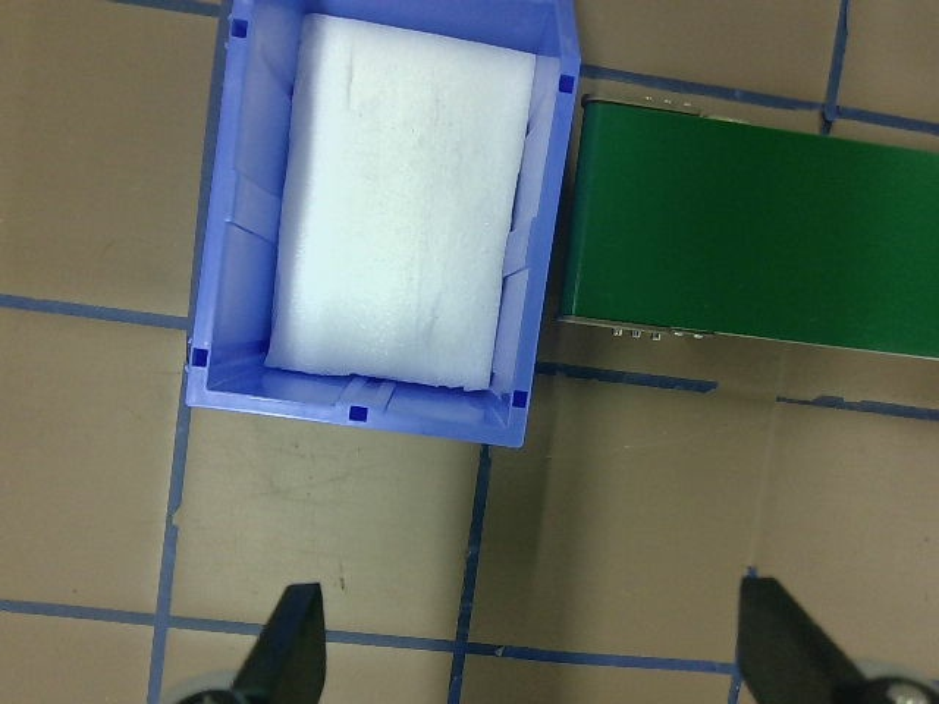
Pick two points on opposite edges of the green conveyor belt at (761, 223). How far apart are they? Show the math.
Physical size ≈ 14.6 cm
Opposite edges: (750, 335), (772, 129)
Size in pixels = √((772 - 750)² + (335 - 129)²) = 207 px
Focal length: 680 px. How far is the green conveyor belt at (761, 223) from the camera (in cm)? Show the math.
Distance = focal length · physical size / size in pixels = 680 · 14.6 / 207 = 48.0 cm
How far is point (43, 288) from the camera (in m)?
0.518
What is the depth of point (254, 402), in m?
0.398
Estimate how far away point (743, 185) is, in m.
0.483
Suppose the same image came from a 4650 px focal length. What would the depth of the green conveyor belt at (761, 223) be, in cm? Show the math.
Distance = focal length · physical size / size in pixels = 4650 · 14.6 / 207 = 328.0 cm
